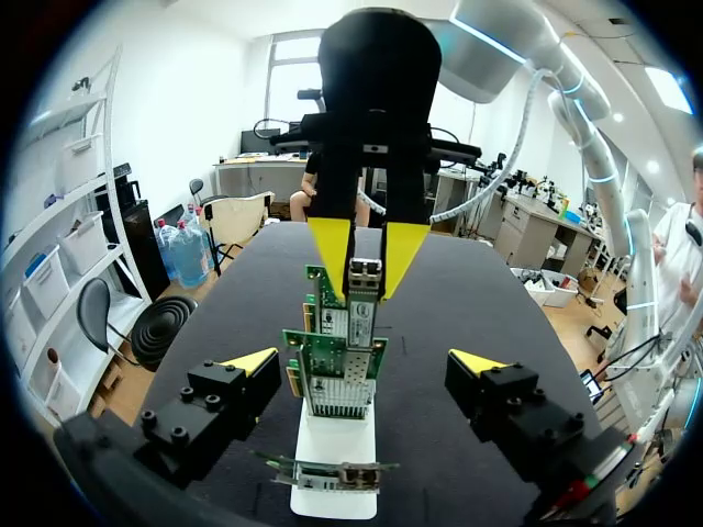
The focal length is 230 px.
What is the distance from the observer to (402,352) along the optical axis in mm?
305

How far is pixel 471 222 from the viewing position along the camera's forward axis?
8.097ft

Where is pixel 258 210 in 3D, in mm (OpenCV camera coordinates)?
(-641, -361, 1300)

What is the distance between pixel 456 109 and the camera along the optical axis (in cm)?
225.8

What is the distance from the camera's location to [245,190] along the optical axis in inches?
107.60

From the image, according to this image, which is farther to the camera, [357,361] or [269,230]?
[269,230]

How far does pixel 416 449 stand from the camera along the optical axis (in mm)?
187

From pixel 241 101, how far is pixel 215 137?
744mm

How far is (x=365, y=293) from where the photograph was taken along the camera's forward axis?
125mm

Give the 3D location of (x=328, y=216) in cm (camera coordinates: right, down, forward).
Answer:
(-2.0, -3.2, 13.9)

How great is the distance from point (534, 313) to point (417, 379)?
0.325 metres

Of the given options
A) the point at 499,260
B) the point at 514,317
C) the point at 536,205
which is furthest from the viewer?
the point at 536,205

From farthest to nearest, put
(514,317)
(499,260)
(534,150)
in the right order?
1. (534,150)
2. (499,260)
3. (514,317)

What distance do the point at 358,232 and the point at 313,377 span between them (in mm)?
498

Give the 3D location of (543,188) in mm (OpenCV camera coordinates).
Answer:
(2255, -1000, 2094)

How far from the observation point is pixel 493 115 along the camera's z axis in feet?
7.093

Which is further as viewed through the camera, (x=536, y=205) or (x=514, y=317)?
(x=536, y=205)

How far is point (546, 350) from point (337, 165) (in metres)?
0.446

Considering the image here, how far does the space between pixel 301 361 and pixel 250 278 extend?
1.062 ft

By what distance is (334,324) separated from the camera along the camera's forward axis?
224 millimetres

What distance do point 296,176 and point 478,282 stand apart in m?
2.730

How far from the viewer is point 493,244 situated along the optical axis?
203.6 cm

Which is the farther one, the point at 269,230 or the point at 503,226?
the point at 503,226
